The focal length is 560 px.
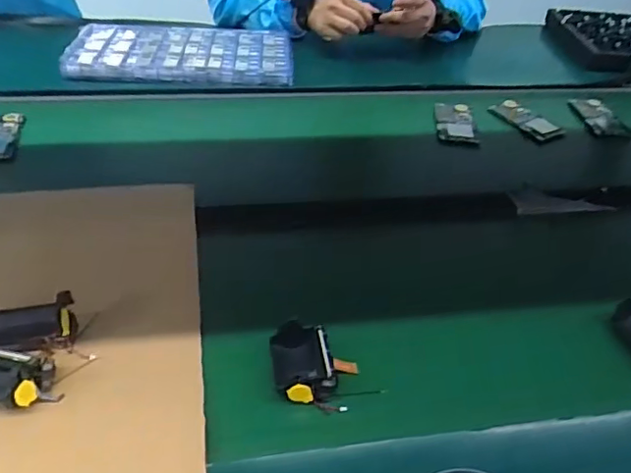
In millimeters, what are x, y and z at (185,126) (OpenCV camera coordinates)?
(-211, -179, 902)

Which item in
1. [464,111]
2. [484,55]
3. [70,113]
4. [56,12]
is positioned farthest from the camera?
[484,55]

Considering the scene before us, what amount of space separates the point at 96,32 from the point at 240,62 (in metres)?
0.297

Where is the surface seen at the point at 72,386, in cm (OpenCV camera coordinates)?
(-21.5, 13.2, 49.0)

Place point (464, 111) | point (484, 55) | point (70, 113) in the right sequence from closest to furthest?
point (70, 113)
point (464, 111)
point (484, 55)

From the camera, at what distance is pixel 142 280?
59.5 centimetres

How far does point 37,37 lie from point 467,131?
0.903 metres

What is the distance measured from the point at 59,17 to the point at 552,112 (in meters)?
0.996

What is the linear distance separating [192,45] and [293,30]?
0.222 metres

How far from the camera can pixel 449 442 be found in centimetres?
46.5

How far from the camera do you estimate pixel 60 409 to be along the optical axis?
472 mm

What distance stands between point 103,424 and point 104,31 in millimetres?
836

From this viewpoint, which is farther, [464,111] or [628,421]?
[464,111]

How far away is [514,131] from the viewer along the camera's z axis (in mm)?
927

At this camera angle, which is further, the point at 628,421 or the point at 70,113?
the point at 70,113

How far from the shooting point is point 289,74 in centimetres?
96.5

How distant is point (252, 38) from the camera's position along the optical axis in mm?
1086

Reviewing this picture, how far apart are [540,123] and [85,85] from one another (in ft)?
2.541

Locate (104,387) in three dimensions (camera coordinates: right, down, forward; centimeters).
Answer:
(-18.7, 13.3, 49.2)

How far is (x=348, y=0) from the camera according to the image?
1039 millimetres

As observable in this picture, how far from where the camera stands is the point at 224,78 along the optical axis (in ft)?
3.122

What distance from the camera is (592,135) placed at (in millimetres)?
967

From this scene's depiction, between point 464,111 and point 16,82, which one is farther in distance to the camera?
point 16,82
